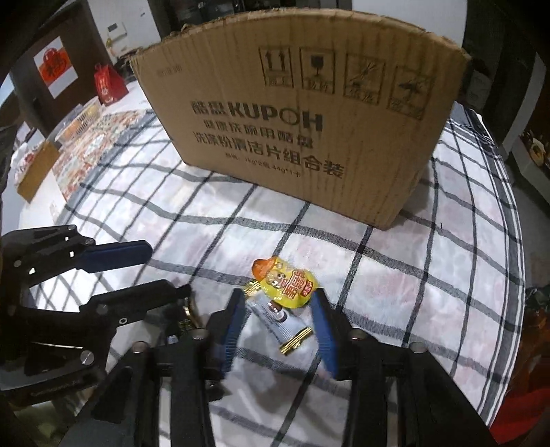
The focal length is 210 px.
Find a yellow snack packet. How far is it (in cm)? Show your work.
Pixel: (289, 286)
Edge pixels: (273, 300), (290, 264)
Size in pixels = √((290 − 273)² + (300 − 264)²) = 40 px
True size ≈ 2.8 cm
Depth = focal length × true size ÷ size in pixels = 210 × 2.8 ÷ 40 = 14.7 cm
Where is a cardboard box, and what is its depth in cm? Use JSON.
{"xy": [327, 107], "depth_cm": 9.2}
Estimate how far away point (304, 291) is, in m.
0.14
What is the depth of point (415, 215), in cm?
16.9
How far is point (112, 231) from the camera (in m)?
0.21
